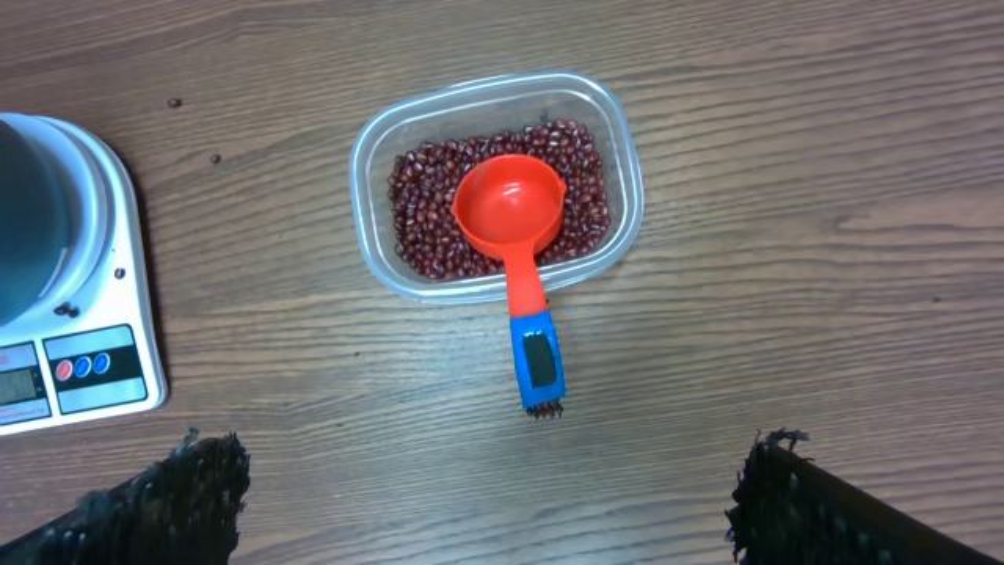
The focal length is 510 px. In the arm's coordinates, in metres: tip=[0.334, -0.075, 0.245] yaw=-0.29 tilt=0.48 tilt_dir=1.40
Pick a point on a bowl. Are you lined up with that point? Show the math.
Bowl: at (482, 107)
Where the gripper would land: (520, 364)
Error right in the picture ≈ -0.023 m
Error up in the picture ≈ 0.142 m
Picture right, in the arm's axes = (cos(yaw), sin(yaw)) = (cos(-0.29), sin(-0.29)) = (0.958, -0.286)
Picture up, in the arm's axes = (-sin(yaw), cos(yaw)) = (0.286, 0.958)
Move = error right × picture right + error up × picture up = -0.023 × (0.958, -0.286) + 0.142 × (0.286, 0.958) = (0.019, 0.143) m
Goal = tip + move = (0.334, -0.075) + (0.019, 0.143) = (0.353, 0.068) m
Distance to move = √(0.019² + 0.143²) = 0.144 m
Lined up (within 0.02 m)? 0.144 ≥ 0.02, so no
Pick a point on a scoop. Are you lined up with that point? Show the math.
Scoop: at (510, 190)
Where the gripper would land: (520, 364)
Error right in the picture ≈ -0.008 m
Error up in the picture ≈ 0.100 m
Picture right, in the arm's axes = (cos(yaw), sin(yaw)) = (cos(-0.29), sin(-0.29)) = (0.958, -0.286)
Picture up, in the arm's axes = (-sin(yaw), cos(yaw)) = (0.286, 0.958)
Move = error right × picture right + error up × picture up = -0.008 × (0.958, -0.286) + 0.100 × (0.286, 0.958) = (0.021, 0.098) m
Goal = tip + move = (0.334, -0.075) + (0.021, 0.098) = (0.355, 0.023) m
Distance to move = √(0.021² + 0.098²) = 0.100 m
Lined up (within 0.02 m)? 0.100 ≥ 0.02, so no
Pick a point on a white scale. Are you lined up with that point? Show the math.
White scale: at (82, 371)
Where the gripper would land: (520, 364)
Error right in the picture ≈ -0.310 m
Error up in the picture ≈ -0.018 m
Picture right, in the arm's axes = (cos(yaw), sin(yaw)) = (cos(-0.29), sin(-0.29)) = (0.958, -0.286)
Picture up, in the arm's axes = (-sin(yaw), cos(yaw)) = (0.286, 0.958)
Move = error right × picture right + error up × picture up = -0.310 × (0.958, -0.286) + (-0.018) × (0.286, 0.958) = (-0.302, 0.071) m
Goal = tip + move = (0.334, -0.075) + (-0.302, 0.071) = (0.032, -0.004) m
Distance to move = √((-0.302)² + 0.071²) = 0.310 m
Lined up (within 0.02 m)? 0.310 ≥ 0.02, so no
